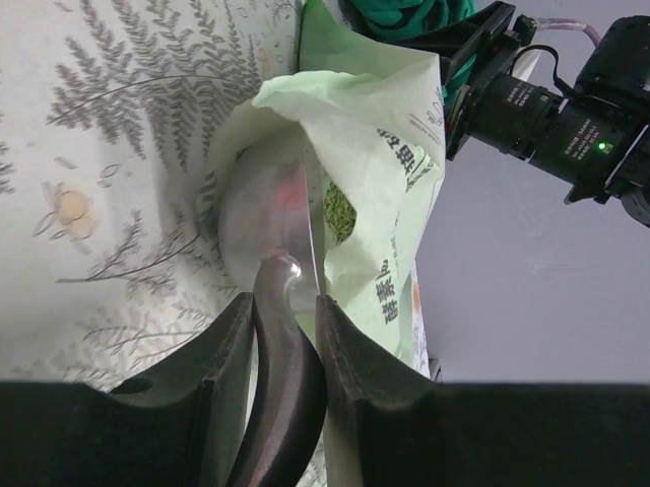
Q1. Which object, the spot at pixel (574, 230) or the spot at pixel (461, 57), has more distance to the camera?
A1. The spot at pixel (574, 230) is deeper.

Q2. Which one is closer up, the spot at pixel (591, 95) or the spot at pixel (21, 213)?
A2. It's the spot at pixel (21, 213).

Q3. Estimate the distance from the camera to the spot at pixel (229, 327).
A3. Approximately 108 mm.

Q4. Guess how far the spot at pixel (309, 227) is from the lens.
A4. The camera is 153 mm from the spot at pixel (309, 227).

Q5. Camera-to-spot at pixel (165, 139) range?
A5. It's 181 mm away.

